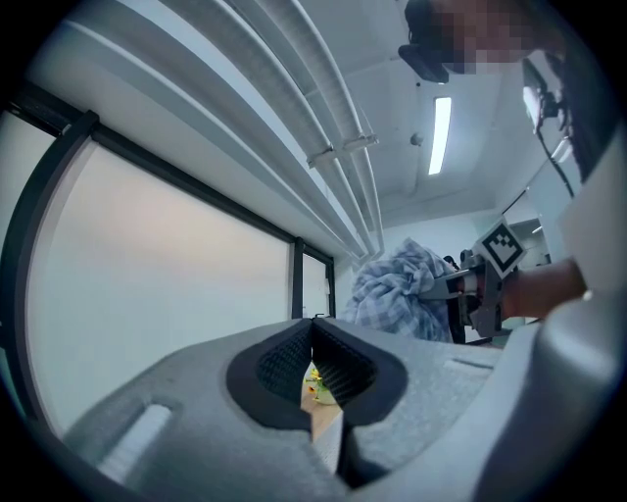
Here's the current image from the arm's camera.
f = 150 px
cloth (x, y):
<396, 290>
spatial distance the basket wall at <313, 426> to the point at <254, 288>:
not in this picture
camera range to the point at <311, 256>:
5.6 feet
